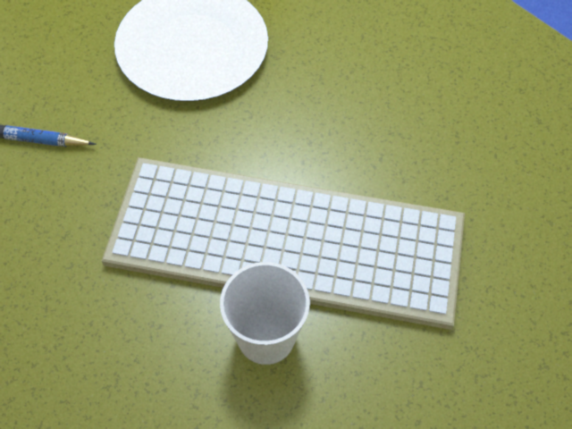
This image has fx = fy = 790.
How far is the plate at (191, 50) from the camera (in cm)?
94.3
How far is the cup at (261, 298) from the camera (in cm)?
71.5
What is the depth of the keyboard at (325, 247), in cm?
82.0
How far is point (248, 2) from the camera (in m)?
1.00
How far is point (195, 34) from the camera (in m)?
0.97
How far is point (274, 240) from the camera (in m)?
0.81
